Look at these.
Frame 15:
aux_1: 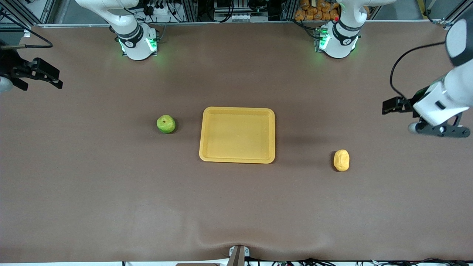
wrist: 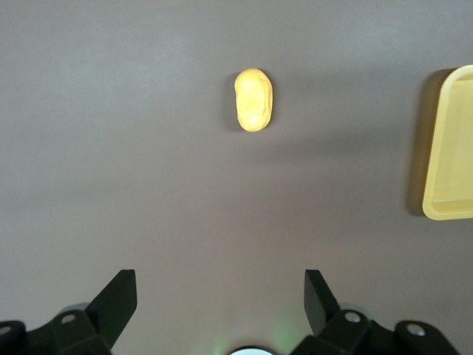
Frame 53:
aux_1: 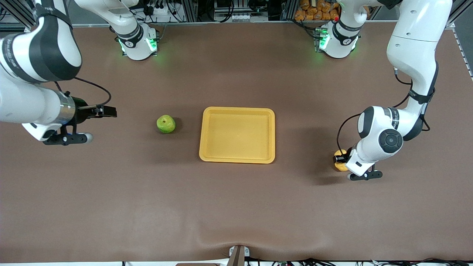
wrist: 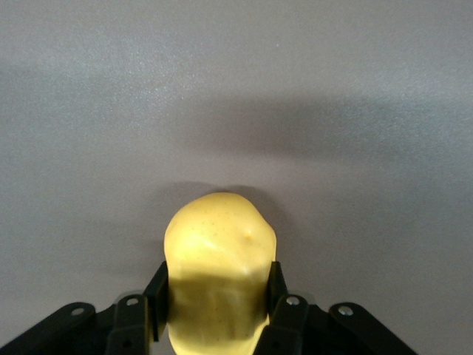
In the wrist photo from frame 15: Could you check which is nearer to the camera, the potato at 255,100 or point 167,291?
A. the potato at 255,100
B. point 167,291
A
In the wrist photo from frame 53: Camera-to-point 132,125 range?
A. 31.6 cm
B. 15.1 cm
B
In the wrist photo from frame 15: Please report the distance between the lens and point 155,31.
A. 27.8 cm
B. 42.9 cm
B
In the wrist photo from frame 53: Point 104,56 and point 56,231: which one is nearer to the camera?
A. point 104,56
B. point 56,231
A
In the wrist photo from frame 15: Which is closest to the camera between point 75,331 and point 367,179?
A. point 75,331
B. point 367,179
A
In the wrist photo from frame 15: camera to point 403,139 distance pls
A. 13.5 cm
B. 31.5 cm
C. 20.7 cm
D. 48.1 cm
D
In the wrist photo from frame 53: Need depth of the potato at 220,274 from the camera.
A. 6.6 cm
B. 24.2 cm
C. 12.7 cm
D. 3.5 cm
C
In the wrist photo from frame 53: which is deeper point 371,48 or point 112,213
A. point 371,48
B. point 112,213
B
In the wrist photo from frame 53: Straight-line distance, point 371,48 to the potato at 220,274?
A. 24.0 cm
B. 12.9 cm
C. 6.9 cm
B
